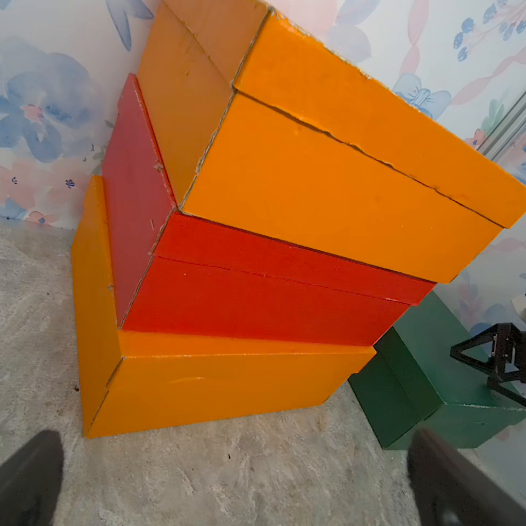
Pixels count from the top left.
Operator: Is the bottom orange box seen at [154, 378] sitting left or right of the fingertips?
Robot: That's left.
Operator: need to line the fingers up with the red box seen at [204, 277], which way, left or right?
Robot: Left, no doubt.
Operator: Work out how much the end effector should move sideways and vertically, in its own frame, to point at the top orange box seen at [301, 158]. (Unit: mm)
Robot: To center the top orange box seen at [301, 158] on the tool axis, the gripper moves 40 millimeters to the right and 26 millimeters up.
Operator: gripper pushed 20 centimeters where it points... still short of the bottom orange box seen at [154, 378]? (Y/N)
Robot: N
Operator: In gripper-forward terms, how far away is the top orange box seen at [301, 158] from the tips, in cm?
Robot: 16.6 centimeters more.
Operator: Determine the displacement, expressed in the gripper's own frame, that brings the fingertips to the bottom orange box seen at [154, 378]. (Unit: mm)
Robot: It's 72 millimeters to the left, 152 millimeters down and 164 millimeters forward.
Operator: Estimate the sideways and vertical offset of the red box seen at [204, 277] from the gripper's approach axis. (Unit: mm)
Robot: To center the red box seen at [204, 277] on the tool axis, the gripper moves 27 millimeters to the left and 65 millimeters down.
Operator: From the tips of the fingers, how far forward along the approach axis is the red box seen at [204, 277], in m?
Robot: That'd be 0.176 meters.
